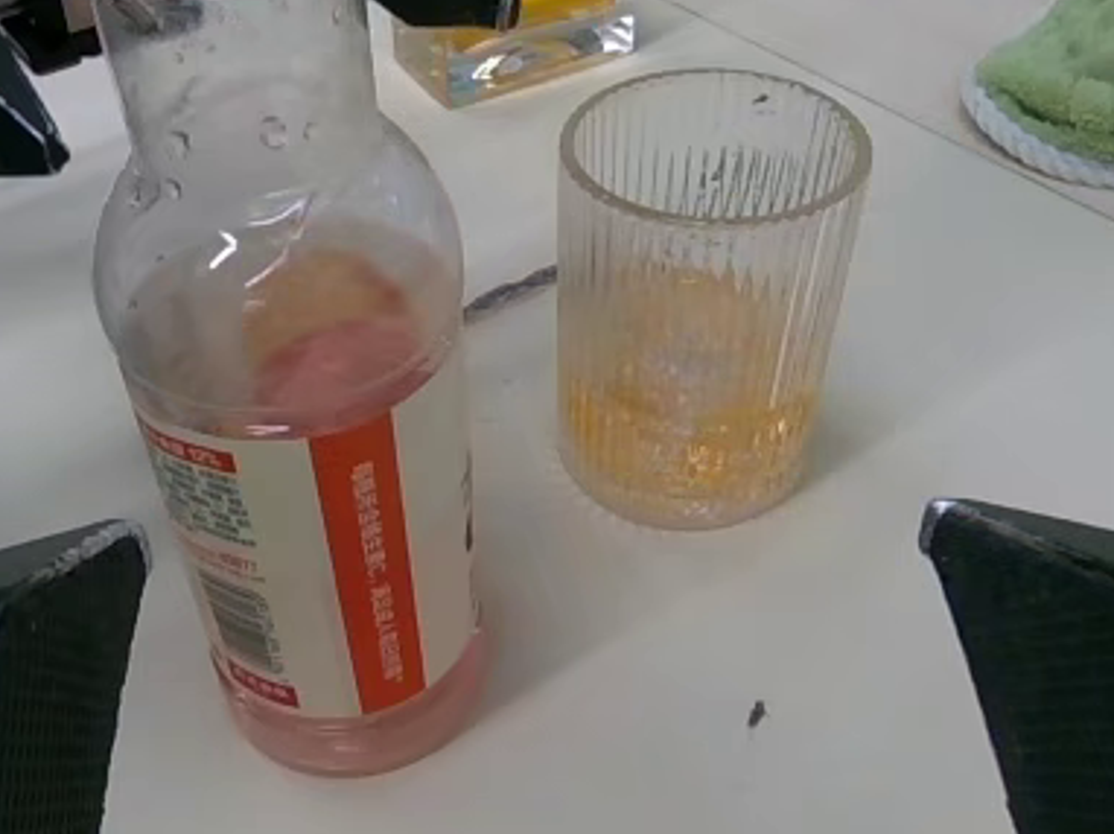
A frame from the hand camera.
To grasp the little yellow-orange liquid at (689, 424), the gripper must open about 6.2 centimeters.
The camera depth at the little yellow-orange liquid at (689, 424) is 27.3 centimeters.
The direct distance between the little yellow-orange liquid at (689, 424) and the juice bottle at (290, 330) works out to 13.1 centimeters.
